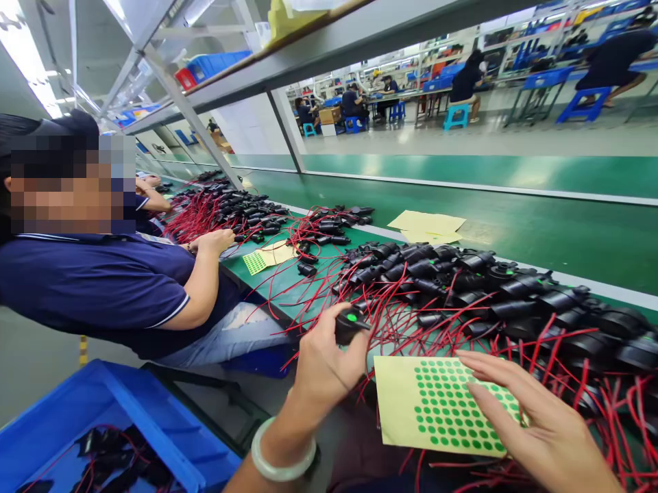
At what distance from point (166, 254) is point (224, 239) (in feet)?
0.478

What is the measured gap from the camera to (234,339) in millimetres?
657

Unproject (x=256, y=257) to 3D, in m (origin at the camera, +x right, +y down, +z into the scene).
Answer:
(-0.238, 0.048, 0.692)

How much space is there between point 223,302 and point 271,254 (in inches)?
10.87

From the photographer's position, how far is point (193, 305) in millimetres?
483

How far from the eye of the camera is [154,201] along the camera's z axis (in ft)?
3.995

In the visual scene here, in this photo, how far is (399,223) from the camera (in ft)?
2.315

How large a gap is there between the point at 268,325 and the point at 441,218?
71.3 cm

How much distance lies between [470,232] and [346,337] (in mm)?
558

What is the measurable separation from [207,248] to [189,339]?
14.73 inches

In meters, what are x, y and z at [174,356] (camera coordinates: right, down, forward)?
(-0.471, 0.448, 0.634)

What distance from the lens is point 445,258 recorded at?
42.4 cm

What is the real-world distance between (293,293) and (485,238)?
1.769 feet

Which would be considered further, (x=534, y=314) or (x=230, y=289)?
(x=230, y=289)

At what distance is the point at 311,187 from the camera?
56.70 inches

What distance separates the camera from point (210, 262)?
0.578 metres

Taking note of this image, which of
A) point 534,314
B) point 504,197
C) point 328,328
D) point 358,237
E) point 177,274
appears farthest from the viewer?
point 504,197

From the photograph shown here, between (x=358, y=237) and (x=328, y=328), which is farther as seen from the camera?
(x=358, y=237)

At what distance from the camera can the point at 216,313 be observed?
2.220ft

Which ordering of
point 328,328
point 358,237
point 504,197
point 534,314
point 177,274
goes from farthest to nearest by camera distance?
point 504,197
point 358,237
point 177,274
point 534,314
point 328,328

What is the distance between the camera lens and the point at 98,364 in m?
0.515

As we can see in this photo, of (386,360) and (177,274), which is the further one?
(177,274)

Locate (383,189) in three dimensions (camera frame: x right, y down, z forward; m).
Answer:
(0.269, -0.379, 1.078)
